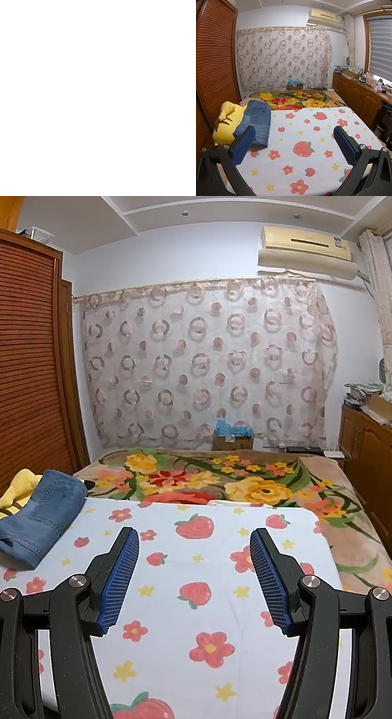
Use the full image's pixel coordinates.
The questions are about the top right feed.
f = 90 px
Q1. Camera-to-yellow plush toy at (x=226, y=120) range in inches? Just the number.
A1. 19.6

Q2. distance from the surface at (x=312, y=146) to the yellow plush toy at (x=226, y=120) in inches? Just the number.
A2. 21.9

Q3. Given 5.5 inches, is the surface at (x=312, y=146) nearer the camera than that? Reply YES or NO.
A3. NO

